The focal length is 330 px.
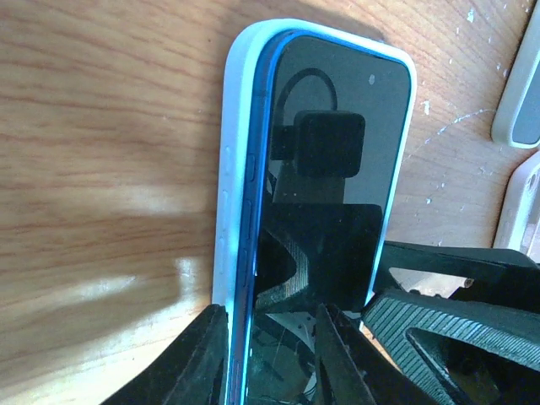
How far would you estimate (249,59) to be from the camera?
0.079 m

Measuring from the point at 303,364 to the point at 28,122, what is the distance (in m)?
0.113

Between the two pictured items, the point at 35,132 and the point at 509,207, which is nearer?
the point at 35,132

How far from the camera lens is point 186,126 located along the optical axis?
3.32 inches

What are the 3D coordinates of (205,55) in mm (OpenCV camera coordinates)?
(-15, -37, 81)

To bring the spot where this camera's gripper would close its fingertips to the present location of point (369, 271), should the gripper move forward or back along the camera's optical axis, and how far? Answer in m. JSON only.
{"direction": "forward", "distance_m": 0.040}

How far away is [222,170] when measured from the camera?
0.298 ft

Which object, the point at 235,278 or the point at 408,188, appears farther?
the point at 408,188

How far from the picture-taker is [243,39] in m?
0.082

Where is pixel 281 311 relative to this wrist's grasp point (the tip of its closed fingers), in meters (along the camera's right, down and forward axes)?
(0.003, 0.001, 0.014)

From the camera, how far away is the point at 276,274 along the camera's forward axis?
10.3 cm

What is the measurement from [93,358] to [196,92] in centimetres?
7.6

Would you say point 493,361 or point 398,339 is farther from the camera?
point 493,361

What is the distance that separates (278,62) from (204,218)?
4.7 centimetres

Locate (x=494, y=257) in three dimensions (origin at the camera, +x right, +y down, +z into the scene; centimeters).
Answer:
(10.1, 2.4, 14.5)

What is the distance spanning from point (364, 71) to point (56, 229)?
0.306ft

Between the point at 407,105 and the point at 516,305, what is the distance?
0.104 metres

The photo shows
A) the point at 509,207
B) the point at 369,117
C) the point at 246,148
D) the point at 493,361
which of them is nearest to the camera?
the point at 246,148

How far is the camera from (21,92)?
0.062 metres

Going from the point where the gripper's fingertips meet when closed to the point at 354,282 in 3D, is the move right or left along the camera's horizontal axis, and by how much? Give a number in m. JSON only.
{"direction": "right", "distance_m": 0.034}

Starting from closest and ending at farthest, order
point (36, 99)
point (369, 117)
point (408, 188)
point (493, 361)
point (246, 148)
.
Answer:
point (36, 99) → point (246, 148) → point (369, 117) → point (493, 361) → point (408, 188)

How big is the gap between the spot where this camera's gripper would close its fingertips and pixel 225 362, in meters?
0.019

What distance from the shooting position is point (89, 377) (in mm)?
90

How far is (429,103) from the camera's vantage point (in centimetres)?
15.3

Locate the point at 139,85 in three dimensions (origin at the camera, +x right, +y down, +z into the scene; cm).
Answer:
(-2.9, -2.7, 7.4)

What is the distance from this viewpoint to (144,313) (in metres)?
0.094

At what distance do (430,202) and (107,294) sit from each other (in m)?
0.171
